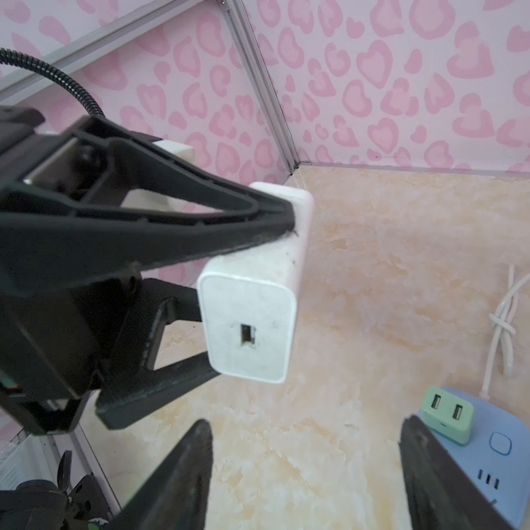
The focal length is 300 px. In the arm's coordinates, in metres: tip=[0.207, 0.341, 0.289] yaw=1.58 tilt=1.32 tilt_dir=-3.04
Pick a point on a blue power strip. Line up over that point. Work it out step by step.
Blue power strip: at (511, 463)
Going straight down, the gripper lands: below the image
Offset right in the image: about 0.104 m
Offset up in the image: about 0.045 m
Image right, in the arm's axes = (cos(yaw), sin(yaw)) = (cos(1.58), sin(1.58)) = (-0.009, 1.000)
Image up, in the arm's axes = (-sin(yaw), cos(yaw)) = (-1.000, -0.009)
Move = offset right * image right + offset up * image up = 0.104 * (-0.009, 1.000) + 0.045 * (-1.000, -0.009) = (-0.046, 0.104) m
Target = tip + move = (0.207, 0.341) + (-0.046, 0.104) = (0.161, 0.445) m
Length of the move = sqrt((-0.046)^2 + 0.104^2) = 0.114 m
Lined up before moving (within 0.02 m)? 0.114 >= 0.02, so no
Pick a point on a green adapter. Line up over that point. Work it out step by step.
Green adapter: at (446, 414)
Going straight down, the gripper lands: below the image
Offset right in the image: about 0.062 m
Offset up in the image: about 0.073 m
Image right, in the arm's axes = (cos(yaw), sin(yaw)) = (cos(1.58), sin(1.58)) = (-0.009, 1.000)
Image up, in the arm's axes = (-sin(yaw), cos(yaw)) = (-1.000, -0.009)
Move = offset right * image right + offset up * image up = 0.062 * (-0.009, 1.000) + 0.073 * (-1.000, -0.009) = (-0.074, 0.061) m
Target = tip + move = (0.207, 0.341) + (-0.074, 0.061) = (0.133, 0.402) m
Length of the move = sqrt((-0.074)^2 + 0.061^2) = 0.096 m
Lined up before moving (within 0.02 m)? 0.096 >= 0.02, so no
